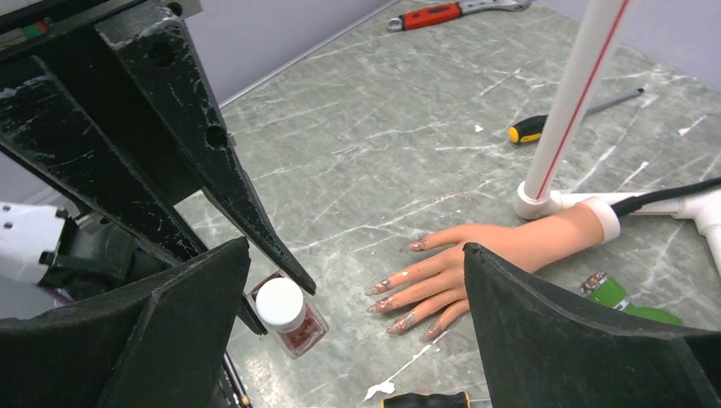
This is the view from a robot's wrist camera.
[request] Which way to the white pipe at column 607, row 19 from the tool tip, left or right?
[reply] Right.
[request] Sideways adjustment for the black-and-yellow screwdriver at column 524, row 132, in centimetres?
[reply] It comes to 20.8 centimetres right.
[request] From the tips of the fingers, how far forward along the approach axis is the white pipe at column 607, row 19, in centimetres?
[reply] Still 14.0 centimetres.
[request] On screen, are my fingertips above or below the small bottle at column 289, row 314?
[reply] In the picture, the fingertips are above the small bottle at column 289, row 314.
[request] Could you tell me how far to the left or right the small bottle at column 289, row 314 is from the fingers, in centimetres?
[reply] It's 2.0 centimetres left.
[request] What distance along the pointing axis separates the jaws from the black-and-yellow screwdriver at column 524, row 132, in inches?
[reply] That'd be 11.7 inches.
